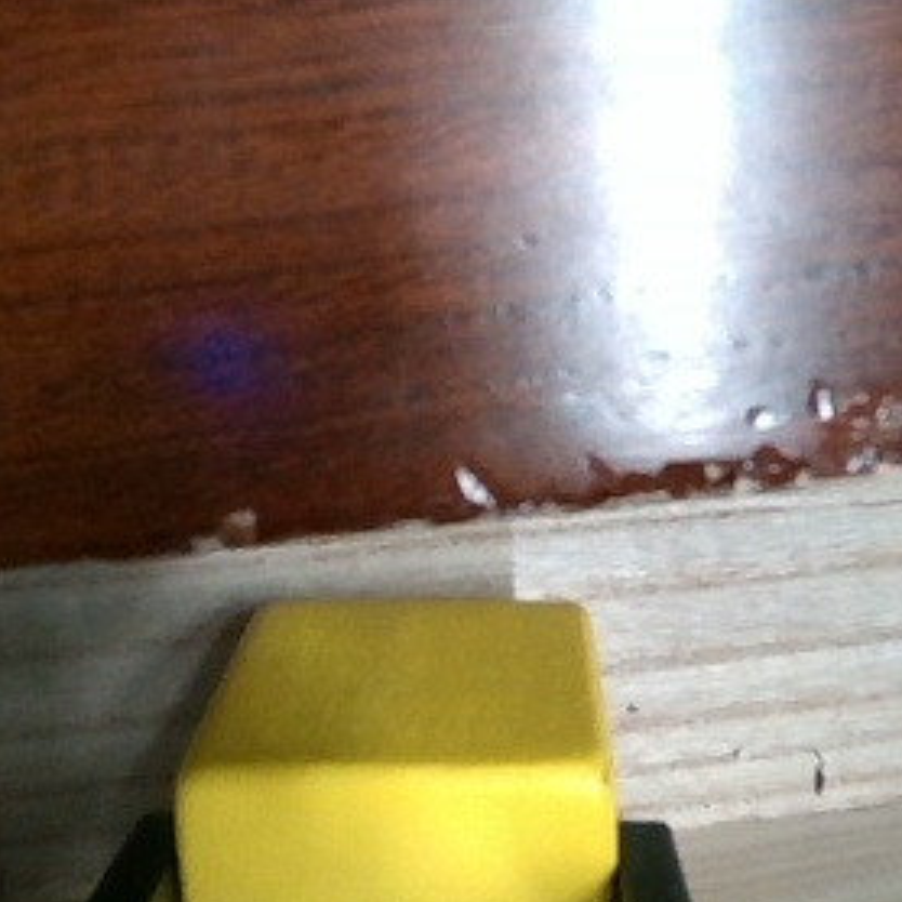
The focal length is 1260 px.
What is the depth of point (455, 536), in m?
0.202
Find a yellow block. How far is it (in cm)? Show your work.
Position in the image: (397, 799)
Edges: (183, 866), (614, 866)
Apparent span = 614 - 183 = 431 px
Real span: about 4.8 cm
Depth = focal length * real span / apparent span = 1260 * 4.8 / 431 = 14.0 cm
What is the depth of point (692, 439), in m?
0.114
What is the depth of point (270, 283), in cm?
10.7
